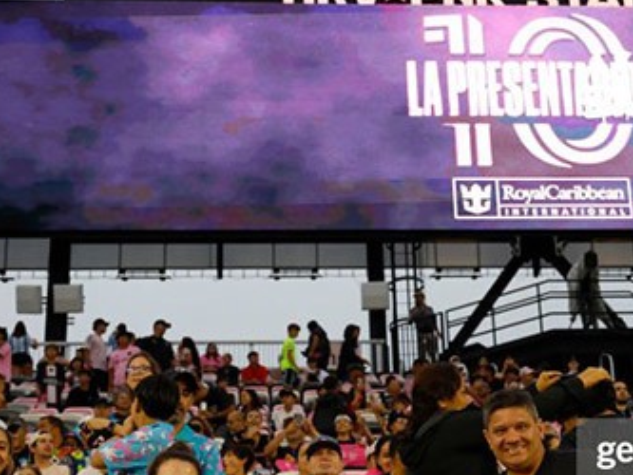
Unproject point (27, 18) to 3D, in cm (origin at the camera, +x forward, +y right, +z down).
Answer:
(1861, -399, -304)

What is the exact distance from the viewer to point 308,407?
15.5 m

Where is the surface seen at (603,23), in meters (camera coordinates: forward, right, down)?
(18.65, 4.17, -3.12)

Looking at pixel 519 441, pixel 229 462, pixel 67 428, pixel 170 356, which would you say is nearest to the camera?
pixel 519 441

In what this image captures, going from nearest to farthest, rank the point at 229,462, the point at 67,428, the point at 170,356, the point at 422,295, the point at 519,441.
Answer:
the point at 519,441 < the point at 229,462 < the point at 67,428 < the point at 170,356 < the point at 422,295

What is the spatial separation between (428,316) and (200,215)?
12.0 ft

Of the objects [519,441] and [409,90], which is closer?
[519,441]

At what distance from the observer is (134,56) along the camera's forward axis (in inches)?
720

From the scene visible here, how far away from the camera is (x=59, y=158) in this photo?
17599 mm

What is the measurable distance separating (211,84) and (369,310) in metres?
4.14

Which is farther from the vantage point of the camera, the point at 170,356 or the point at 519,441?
the point at 170,356

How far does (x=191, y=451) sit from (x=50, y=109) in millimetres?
13481

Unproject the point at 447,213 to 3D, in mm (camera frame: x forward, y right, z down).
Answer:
(17270, 1761, -321)

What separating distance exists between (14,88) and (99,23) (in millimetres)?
1542

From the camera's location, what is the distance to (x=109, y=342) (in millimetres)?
17507

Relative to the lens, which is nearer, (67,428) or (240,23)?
(67,428)

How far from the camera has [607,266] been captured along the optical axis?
21.1 metres

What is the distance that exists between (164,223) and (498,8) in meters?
5.88

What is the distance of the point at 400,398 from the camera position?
1440 cm

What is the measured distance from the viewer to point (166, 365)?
15394 mm

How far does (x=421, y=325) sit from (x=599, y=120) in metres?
3.88

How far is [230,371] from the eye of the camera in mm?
16749

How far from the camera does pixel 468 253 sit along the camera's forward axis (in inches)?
832
